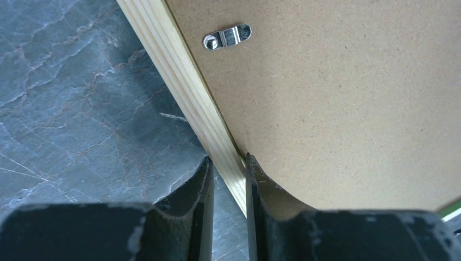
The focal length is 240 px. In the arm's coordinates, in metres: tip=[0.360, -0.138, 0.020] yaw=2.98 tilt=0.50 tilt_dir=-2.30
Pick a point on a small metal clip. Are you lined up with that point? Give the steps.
Small metal clip: at (224, 38)
Where the gripper would land: (230, 160)
Offset right in the picture: about -0.002 m
Offset up in the picture: about 0.073 m
Picture right, in the arm's axes = (cos(yaw), sin(yaw)) = (cos(2.98), sin(2.98)) = (-0.987, 0.161)
Picture up, in the arm's axes = (-sin(yaw), cos(yaw)) = (-0.161, -0.987)
Move = offset right * picture right + offset up * picture up = -0.002 * (-0.987, 0.161) + 0.073 * (-0.161, -0.987) = (-0.010, -0.072) m
Target = tip + move = (0.360, -0.138) + (-0.010, -0.072) = (0.350, -0.210) m
Distance to move = sqrt((-0.010)^2 + (-0.072)^2) = 0.073 m
Lined up (within 0.02 m)? 0.073 >= 0.02, so no
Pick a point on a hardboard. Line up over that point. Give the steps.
Hardboard: at (335, 89)
Where the gripper would land: (230, 160)
Offset right in the picture: about 0.069 m
Offset up in the picture: about 0.041 m
Picture right, in the arm's axes = (cos(yaw), sin(yaw)) = (cos(2.98), sin(2.98)) = (-0.987, 0.161)
Picture up, in the arm's axes = (-sin(yaw), cos(yaw)) = (-0.161, -0.987)
Move = offset right * picture right + offset up * picture up = 0.069 * (-0.987, 0.161) + 0.041 * (-0.161, -0.987) = (-0.075, -0.029) m
Target = tip + move = (0.360, -0.138) + (-0.075, -0.029) = (0.285, -0.167) m
Distance to move = sqrt((-0.075)^2 + (-0.029)^2) = 0.080 m
Lined up already (within 0.02 m)? 0.080 >= 0.02, so no
